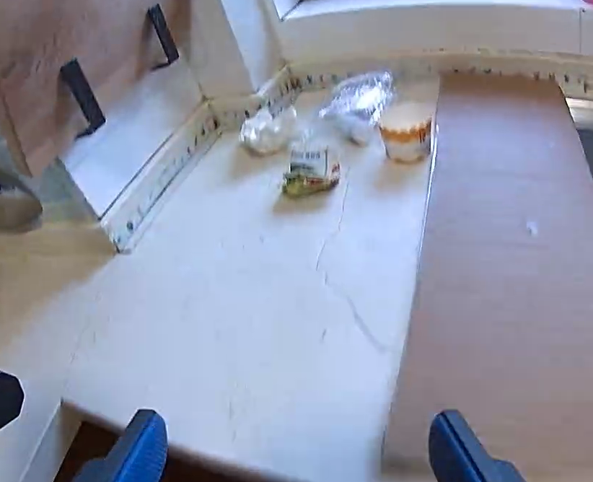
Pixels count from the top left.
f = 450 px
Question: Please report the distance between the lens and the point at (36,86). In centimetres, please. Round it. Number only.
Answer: 33

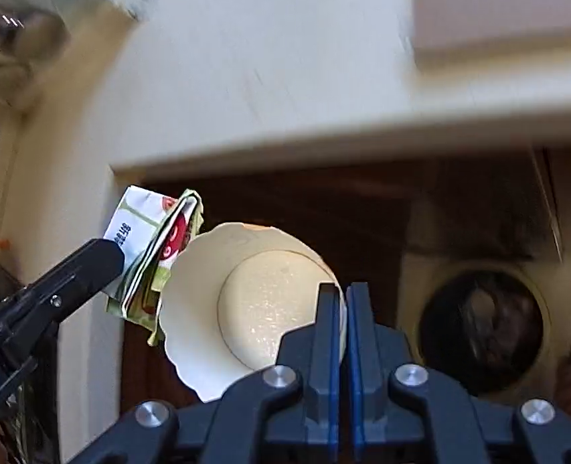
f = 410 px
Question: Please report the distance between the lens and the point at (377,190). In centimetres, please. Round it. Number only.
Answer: 35

